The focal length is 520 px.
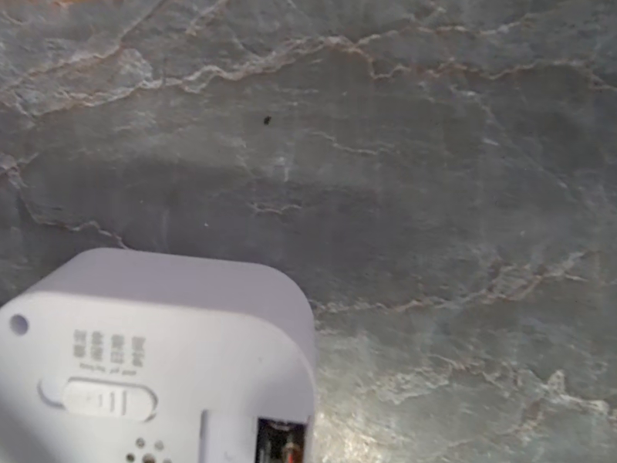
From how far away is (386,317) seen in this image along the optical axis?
0.155 meters

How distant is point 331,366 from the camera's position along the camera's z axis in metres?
0.156

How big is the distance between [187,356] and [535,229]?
102mm

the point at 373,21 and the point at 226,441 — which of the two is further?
the point at 373,21

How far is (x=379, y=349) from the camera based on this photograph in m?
0.156

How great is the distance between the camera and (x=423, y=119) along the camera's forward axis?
0.147 metres

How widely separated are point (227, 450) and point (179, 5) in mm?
107

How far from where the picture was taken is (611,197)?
153 mm

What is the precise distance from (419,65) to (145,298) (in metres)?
0.092

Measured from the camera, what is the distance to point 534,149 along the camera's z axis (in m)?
0.150

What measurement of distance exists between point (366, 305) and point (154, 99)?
82mm

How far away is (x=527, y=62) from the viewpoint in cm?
14.6

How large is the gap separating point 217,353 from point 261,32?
0.274 feet

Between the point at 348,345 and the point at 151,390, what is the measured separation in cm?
6.8

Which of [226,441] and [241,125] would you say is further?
[241,125]

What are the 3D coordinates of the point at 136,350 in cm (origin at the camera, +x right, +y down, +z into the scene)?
(-3.5, 2.2, 10.1)

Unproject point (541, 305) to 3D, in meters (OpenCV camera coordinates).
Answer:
(0.063, 0.019, 0.156)

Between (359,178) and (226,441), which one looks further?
(359,178)

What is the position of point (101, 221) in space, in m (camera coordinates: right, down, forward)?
(-0.062, -0.003, 0.147)

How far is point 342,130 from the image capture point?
0.480ft

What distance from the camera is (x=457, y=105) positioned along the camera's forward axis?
0.147 m
